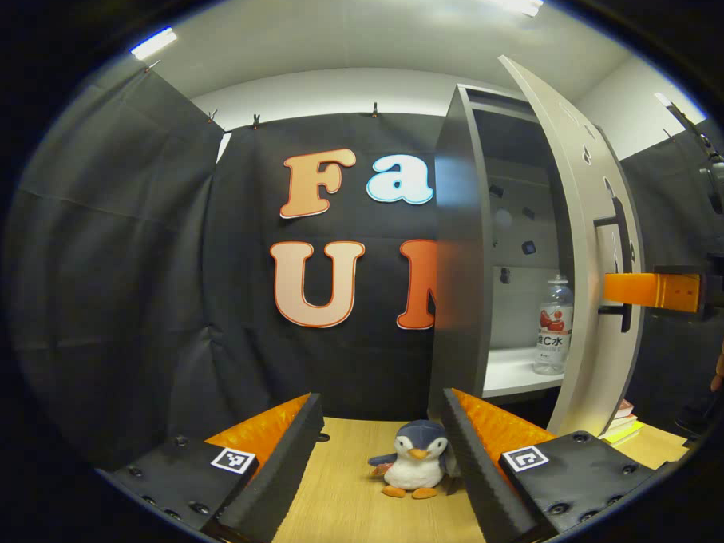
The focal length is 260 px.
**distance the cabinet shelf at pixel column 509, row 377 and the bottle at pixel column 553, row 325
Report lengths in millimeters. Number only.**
128

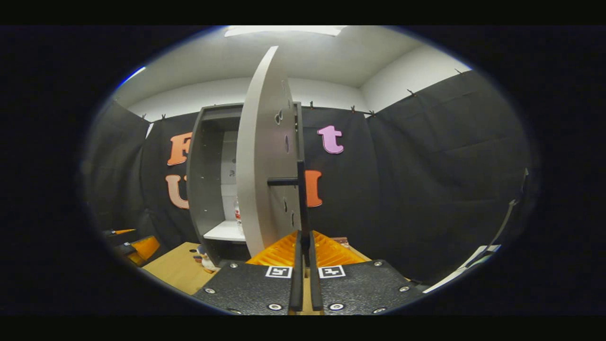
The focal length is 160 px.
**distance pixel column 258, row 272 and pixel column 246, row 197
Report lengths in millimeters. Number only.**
53

